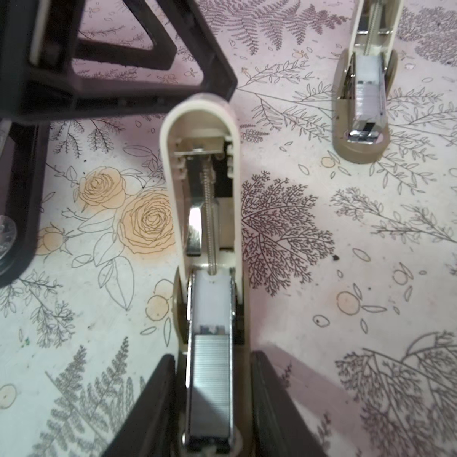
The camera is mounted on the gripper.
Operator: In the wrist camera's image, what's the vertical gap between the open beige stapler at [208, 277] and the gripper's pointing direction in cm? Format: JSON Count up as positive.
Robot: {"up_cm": 3.0}
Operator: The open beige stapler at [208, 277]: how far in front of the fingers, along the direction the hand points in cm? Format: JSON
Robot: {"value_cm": 1.2}
